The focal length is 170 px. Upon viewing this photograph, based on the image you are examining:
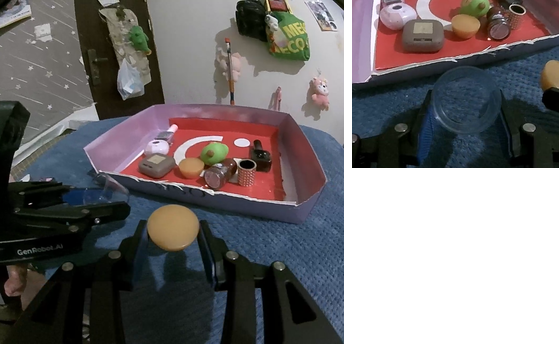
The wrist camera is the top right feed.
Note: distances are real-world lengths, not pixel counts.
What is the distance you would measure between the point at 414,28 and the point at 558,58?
0.646 feet

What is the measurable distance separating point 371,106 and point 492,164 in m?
0.122

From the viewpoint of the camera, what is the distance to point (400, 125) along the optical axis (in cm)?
8.5

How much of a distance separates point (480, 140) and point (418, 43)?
0.381 ft

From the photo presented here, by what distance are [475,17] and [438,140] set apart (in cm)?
15.8

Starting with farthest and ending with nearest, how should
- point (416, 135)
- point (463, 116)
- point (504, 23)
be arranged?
point (504, 23) → point (463, 116) → point (416, 135)

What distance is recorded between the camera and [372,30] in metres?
0.208

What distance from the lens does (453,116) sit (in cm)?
15.9

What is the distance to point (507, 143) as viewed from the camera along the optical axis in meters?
0.077

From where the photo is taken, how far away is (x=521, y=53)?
0.197m

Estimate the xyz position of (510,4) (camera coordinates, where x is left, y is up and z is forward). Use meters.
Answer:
(-0.087, 0.123, 0.241)

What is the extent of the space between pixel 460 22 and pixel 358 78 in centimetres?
13.9

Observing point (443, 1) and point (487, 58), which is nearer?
point (487, 58)

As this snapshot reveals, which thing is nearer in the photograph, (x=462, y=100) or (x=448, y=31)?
(x=462, y=100)

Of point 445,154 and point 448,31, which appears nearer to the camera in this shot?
point 445,154

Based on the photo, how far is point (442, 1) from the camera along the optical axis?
258 mm

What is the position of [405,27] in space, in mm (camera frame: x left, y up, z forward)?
(59, 64, 185)

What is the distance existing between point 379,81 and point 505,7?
22.1 centimetres

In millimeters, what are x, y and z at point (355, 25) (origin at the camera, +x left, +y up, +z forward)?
(135, 71, 190)

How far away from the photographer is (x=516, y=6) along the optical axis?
0.723 feet

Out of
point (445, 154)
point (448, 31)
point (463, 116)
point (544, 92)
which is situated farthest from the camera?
point (448, 31)

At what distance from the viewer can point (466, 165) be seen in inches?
5.33

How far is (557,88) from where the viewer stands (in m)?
0.110
